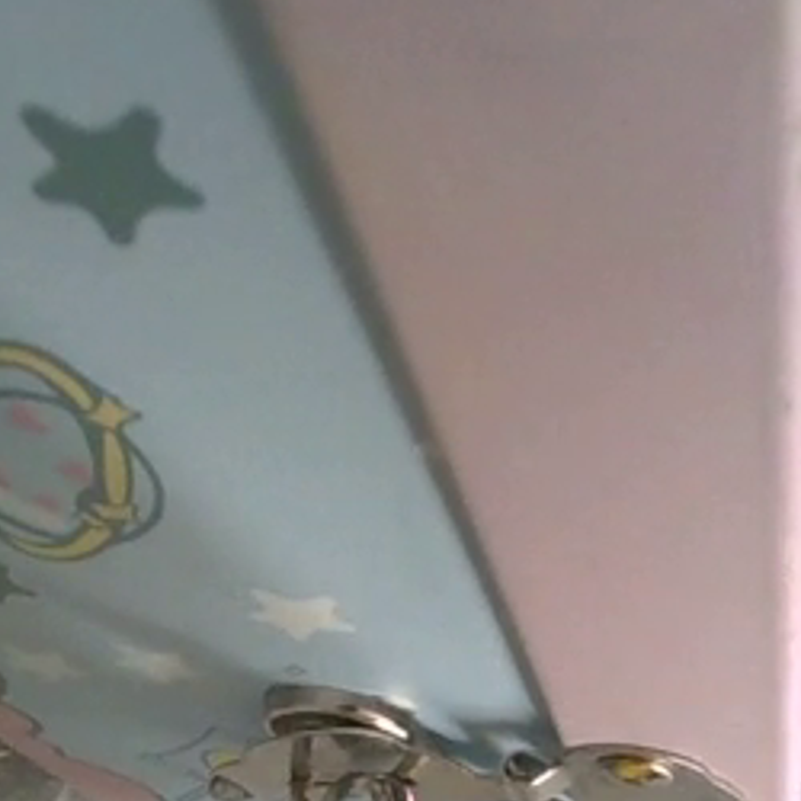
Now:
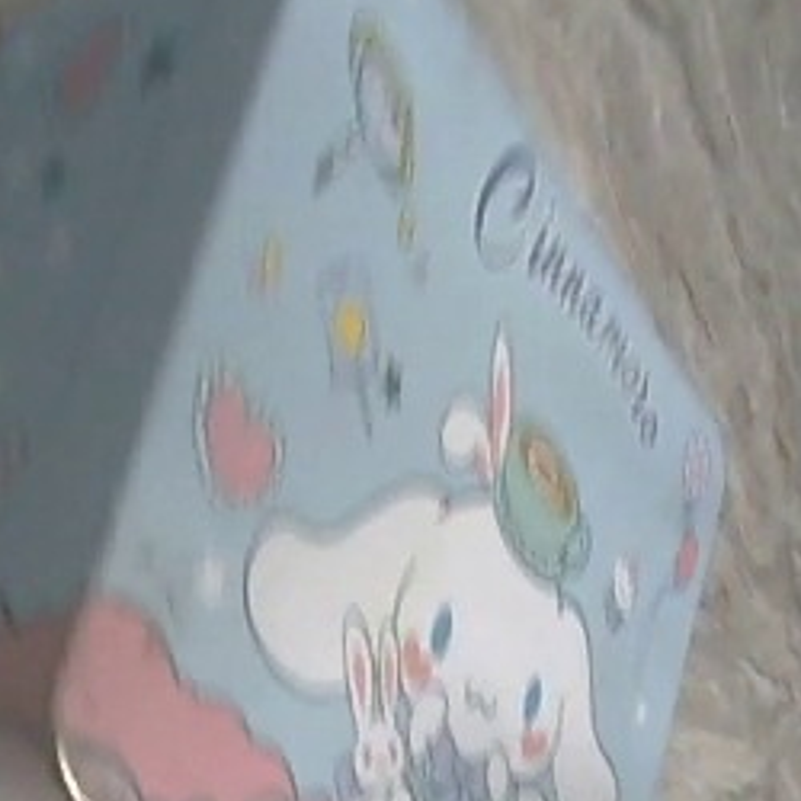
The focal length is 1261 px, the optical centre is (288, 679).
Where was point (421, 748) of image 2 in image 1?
moved
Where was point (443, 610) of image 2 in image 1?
moved
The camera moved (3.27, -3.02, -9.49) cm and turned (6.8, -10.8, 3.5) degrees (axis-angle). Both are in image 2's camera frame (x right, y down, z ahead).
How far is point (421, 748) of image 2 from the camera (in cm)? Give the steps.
Same point in image 1: it moved, so can't triangulate
Depth ≈ 19.6 cm
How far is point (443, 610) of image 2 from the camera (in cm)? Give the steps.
Same point in image 1: it moved, so can't triangulate
Depth ≈ 19.6 cm
